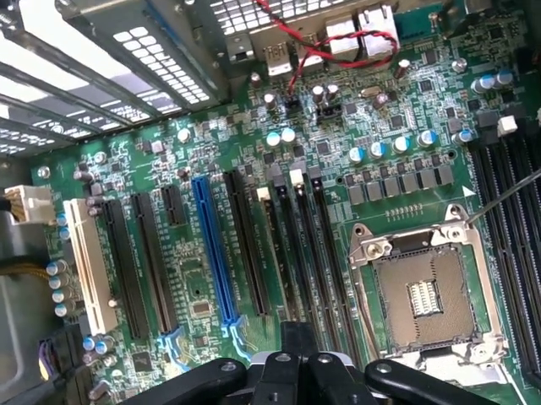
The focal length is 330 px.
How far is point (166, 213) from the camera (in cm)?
20.3
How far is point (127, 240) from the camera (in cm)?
21.3
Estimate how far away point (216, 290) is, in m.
0.201
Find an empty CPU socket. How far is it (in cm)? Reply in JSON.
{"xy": [423, 291], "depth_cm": 19.6}
